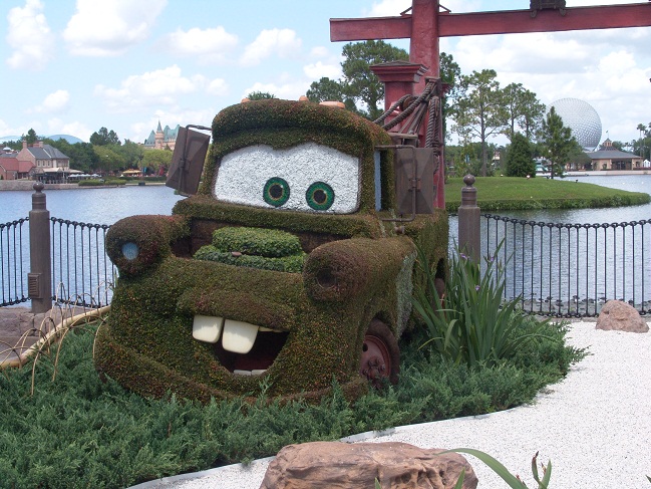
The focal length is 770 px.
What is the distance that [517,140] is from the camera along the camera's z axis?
49680 mm

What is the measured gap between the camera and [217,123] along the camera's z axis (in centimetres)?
588

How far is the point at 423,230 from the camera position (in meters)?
6.26

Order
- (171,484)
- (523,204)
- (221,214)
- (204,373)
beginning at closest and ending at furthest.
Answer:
(171,484) < (204,373) < (221,214) < (523,204)

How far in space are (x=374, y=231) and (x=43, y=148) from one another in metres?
75.9

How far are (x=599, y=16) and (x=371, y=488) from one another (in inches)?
396

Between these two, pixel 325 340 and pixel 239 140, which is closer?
pixel 325 340

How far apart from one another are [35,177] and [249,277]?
186ft

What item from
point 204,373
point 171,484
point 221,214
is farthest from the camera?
point 221,214

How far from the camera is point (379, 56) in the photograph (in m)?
37.6

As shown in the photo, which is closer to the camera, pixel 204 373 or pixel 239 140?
pixel 204 373

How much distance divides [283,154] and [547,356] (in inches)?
111

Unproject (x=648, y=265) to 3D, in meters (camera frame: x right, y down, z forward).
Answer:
(7.77, 0.51, 18.60)

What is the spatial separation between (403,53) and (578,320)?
31252mm

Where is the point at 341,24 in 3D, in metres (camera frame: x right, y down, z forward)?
(0.25, -3.36, 11.82)

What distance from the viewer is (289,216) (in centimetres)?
549

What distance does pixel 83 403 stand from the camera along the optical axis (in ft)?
15.7

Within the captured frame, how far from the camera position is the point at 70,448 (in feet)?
12.9

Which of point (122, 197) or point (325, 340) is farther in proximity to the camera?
point (122, 197)

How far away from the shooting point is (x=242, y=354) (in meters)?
5.01

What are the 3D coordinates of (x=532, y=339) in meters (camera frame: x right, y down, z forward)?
(1.78, 0.82, 6.66)

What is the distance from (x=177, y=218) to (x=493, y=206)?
29969mm

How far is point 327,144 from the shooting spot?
5.54 metres
